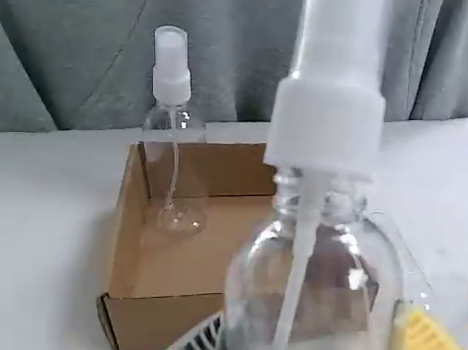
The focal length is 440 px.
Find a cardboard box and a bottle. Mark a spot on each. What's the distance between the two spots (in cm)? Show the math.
Cardboard box: at (165, 275), depth ≈ 31.2 cm
Bottle: at (172, 122), depth ≈ 29.4 cm
Difference in the image plane ≈ 10.4 cm
Depth difference = 31.2 - 29.4 = 1.8 cm
Total distance = √(difference in the image plane² + depth difference²) = √(10.4² + 1.8²) = 10.6 cm
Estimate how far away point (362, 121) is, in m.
0.108
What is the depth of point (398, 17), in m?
0.428
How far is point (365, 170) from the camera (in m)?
0.111
